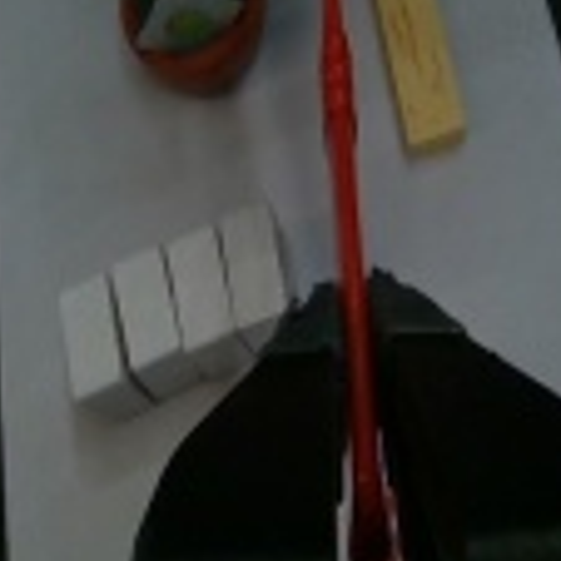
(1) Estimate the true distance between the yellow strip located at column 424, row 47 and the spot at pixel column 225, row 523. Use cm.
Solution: 29.1 cm
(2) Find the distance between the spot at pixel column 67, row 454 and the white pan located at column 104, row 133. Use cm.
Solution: I can't find the white pan in this picture.
